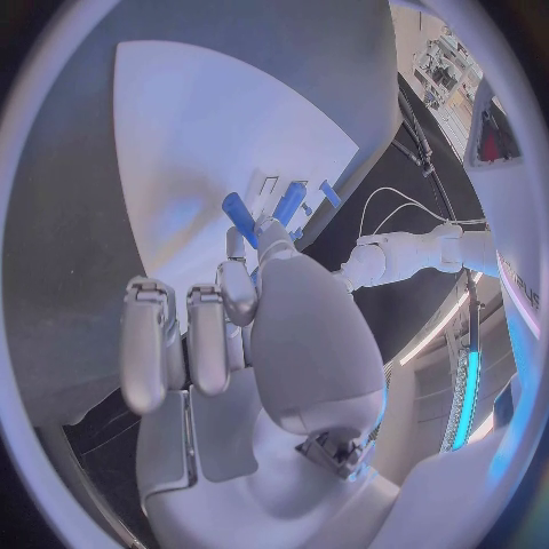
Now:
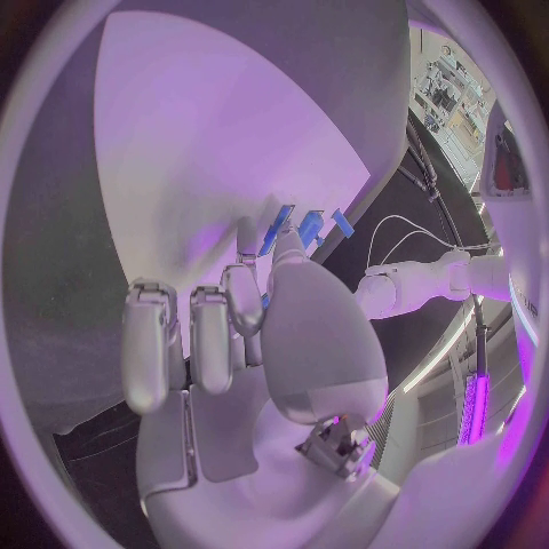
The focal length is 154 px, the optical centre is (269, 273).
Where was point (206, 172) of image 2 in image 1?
[197, 155]
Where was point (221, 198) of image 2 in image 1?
[211, 176]
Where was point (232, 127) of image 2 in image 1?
[217, 117]
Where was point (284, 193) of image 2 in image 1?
[268, 168]
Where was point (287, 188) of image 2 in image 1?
[271, 162]
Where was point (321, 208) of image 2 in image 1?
[306, 179]
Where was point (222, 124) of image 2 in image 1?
[208, 115]
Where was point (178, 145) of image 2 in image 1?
[174, 137]
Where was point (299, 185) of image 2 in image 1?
[282, 160]
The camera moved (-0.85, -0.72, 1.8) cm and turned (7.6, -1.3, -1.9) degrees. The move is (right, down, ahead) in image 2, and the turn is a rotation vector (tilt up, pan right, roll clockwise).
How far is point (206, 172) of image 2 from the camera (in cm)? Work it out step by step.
Same point in image 1: (197, 155)
Lens distortion: too large to triangulate
Depth ~ 7.0 cm
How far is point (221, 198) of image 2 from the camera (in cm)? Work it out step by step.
Same point in image 1: (211, 176)
Lens distortion: too large to triangulate
Depth ~ 8.9 cm
